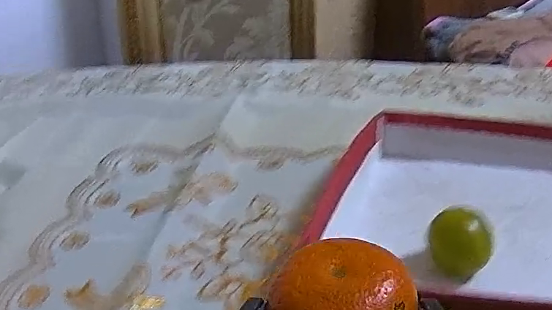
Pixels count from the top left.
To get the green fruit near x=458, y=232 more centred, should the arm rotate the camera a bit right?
yes

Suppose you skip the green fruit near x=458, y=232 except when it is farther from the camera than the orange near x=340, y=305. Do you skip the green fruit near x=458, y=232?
no

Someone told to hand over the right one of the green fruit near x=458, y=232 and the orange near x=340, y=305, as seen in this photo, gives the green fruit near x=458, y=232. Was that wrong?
no

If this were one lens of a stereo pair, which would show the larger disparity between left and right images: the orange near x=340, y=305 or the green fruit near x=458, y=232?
the orange

